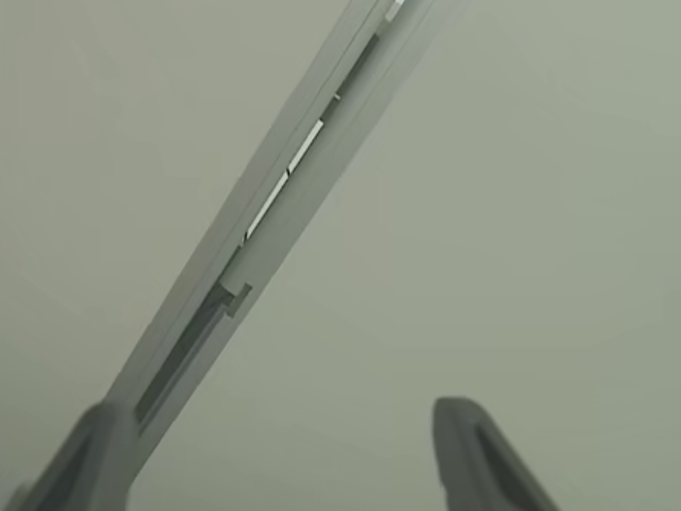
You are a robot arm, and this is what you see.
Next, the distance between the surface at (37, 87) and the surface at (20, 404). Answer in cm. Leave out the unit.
27.0
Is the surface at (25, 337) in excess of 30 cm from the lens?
yes
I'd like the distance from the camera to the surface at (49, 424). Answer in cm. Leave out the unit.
64.7
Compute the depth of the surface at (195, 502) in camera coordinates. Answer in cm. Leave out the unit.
72.1
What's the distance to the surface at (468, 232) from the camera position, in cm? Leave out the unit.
72.2
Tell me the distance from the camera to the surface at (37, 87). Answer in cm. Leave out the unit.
57.8
